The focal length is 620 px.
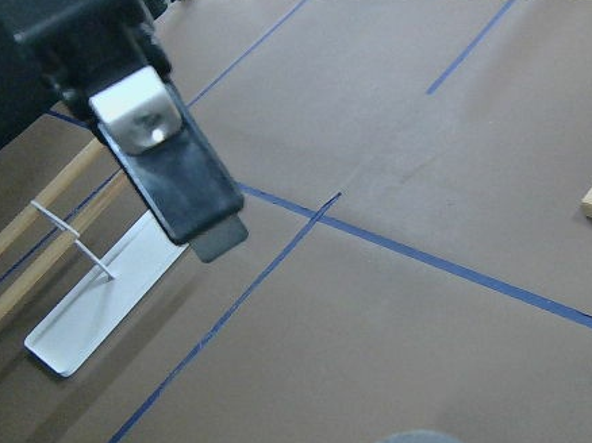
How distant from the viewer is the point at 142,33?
0.215m

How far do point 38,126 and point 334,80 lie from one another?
654mm

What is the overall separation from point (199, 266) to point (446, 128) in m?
0.313

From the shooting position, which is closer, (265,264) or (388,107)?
(265,264)

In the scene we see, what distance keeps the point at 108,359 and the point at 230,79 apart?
509mm

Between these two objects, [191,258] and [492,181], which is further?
[191,258]

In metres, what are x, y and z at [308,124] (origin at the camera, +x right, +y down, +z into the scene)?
(0.017, -0.124, 0.810)

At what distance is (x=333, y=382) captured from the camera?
1.694 feet

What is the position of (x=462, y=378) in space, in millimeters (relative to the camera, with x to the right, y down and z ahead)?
(127, 120, 464)

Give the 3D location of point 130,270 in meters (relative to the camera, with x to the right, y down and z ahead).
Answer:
(-0.197, 0.059, 0.759)

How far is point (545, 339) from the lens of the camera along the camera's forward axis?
0.455 meters

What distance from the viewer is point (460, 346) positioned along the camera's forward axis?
19.09 inches

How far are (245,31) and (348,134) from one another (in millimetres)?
445

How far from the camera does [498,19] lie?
0.780 meters

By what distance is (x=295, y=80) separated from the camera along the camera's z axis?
906mm

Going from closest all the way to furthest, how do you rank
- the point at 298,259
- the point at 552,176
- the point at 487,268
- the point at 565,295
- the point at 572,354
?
the point at 572,354 → the point at 565,295 → the point at 487,268 → the point at 552,176 → the point at 298,259

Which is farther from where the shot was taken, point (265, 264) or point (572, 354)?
point (265, 264)

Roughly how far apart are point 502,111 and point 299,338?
0.324 m

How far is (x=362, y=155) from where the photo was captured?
713mm

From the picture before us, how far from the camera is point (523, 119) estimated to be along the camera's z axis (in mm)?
633

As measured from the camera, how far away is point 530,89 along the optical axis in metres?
0.660

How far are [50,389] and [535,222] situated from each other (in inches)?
20.54

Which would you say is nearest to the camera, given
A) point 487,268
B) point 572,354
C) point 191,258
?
point 572,354
